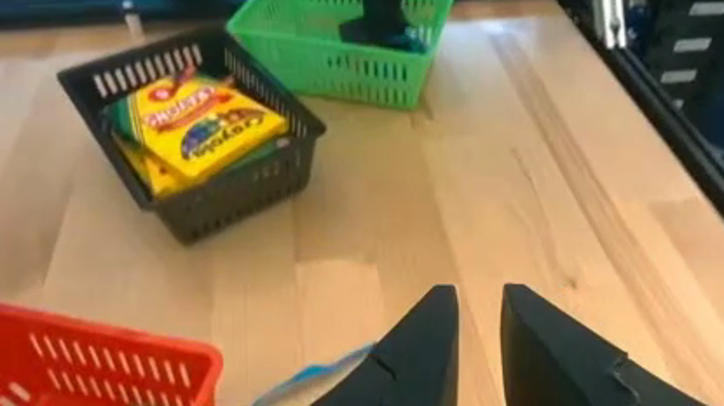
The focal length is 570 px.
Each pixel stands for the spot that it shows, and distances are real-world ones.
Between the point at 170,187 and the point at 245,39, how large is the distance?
5.55 inches

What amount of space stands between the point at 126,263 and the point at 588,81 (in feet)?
1.244

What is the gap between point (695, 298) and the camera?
0.310m

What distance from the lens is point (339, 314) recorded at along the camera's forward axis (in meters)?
0.314

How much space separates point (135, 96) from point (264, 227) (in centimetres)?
12.2

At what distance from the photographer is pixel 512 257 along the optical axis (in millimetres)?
337

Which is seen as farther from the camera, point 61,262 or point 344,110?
point 344,110

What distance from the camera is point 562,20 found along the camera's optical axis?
0.539m

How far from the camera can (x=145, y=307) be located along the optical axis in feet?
1.064

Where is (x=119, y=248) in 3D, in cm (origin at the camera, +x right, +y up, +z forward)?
(-14.4, -2.7, 35.4)

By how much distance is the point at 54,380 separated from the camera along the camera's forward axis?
0.280m

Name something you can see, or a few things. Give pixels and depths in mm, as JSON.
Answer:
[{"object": "red basket", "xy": [53, 373], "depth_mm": 278}]

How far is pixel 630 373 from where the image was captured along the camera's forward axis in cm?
6.6

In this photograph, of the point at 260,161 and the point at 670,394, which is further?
the point at 260,161

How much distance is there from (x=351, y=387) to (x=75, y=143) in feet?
1.361

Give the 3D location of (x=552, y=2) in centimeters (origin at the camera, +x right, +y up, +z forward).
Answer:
(19.6, 20.6, 56.4)

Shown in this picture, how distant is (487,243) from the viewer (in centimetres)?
34.6

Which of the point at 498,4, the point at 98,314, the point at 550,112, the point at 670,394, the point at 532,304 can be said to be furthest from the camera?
the point at 498,4
